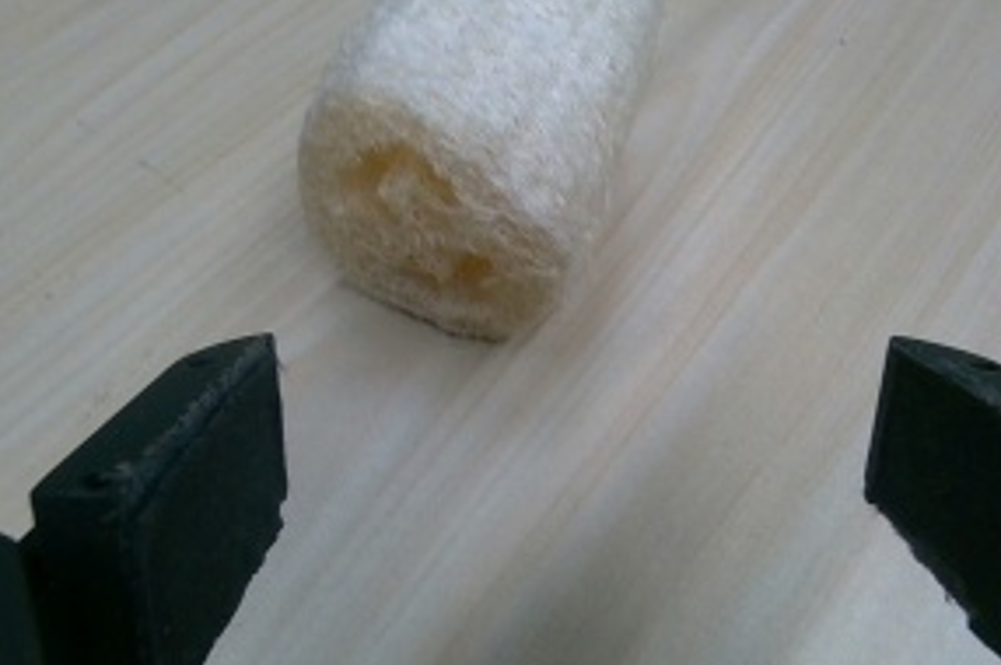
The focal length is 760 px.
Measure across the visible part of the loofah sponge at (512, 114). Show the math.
Actual size ≈ 5.7 cm
Edge pixels: (331, 63), (618, 144)
Size in pixels = √((618 − 331)² + (144 − 63)²) = 298 px
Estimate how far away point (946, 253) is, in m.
0.19
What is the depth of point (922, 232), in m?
0.19
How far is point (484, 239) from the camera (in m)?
0.14
